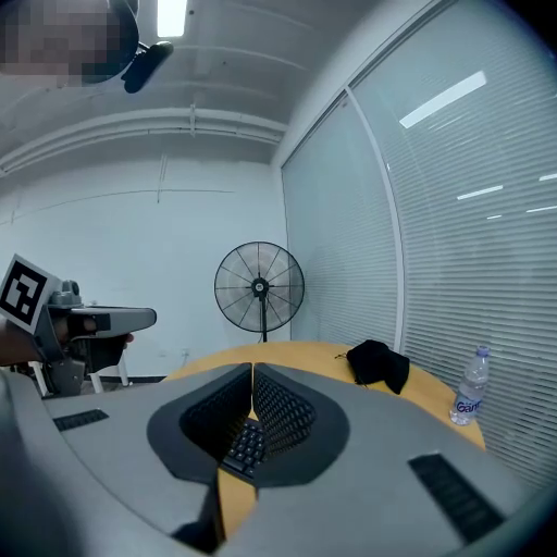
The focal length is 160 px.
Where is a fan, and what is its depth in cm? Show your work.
Position in the image: (260, 283)
Edge pixels: (227, 255), (290, 318)
Span in the image = sqrt((290 - 227)**2 + (318 - 255)**2) = 89 px
Real span ~ 74.0 cm
Depth = focal length * real span / span in the image = 160 * 74.0 / 89 = 133.0 cm
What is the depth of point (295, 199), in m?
1.395
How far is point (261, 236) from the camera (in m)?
1.647
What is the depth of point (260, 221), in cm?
164.8
